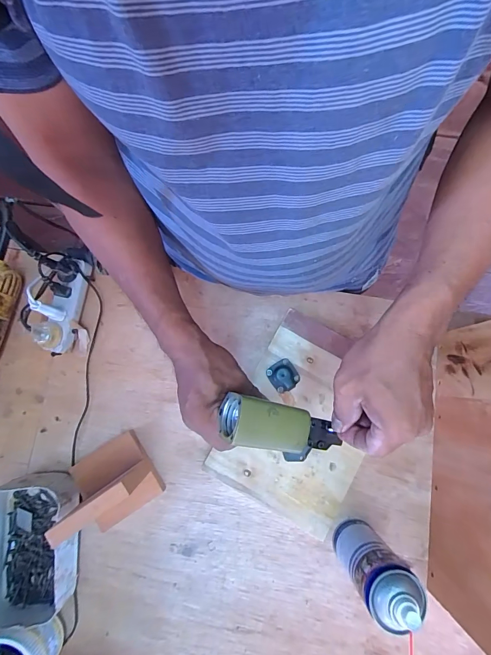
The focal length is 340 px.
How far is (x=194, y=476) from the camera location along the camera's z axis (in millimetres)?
516

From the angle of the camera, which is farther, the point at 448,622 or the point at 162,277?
the point at 448,622

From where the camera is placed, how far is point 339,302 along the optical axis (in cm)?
56.6

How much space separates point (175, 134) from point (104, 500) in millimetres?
385

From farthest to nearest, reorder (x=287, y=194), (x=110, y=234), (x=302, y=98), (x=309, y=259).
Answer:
(x=110, y=234), (x=309, y=259), (x=287, y=194), (x=302, y=98)

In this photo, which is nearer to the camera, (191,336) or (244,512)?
(191,336)

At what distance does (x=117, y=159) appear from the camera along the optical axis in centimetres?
34.2

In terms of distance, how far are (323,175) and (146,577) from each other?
1.886 ft

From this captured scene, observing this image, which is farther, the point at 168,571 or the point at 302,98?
the point at 168,571

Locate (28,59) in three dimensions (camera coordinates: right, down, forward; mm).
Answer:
(-144, -178, 226)

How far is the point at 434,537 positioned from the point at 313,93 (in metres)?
0.583

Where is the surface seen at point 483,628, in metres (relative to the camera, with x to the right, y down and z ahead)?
(0.266, 0.336, 0.381)

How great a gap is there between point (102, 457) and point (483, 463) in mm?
513

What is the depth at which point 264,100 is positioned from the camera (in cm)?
18.9

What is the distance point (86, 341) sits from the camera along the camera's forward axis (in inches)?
21.12

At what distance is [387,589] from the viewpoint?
1.194ft

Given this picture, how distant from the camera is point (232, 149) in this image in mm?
217

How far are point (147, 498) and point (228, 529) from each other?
129mm

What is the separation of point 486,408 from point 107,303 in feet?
1.814

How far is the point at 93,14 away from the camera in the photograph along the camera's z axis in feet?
0.537

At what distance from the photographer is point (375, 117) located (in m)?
0.189

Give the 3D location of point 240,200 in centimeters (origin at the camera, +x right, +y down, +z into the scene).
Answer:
(-0.4, -9.1, 24.6)

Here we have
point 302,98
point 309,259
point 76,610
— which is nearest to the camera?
point 302,98
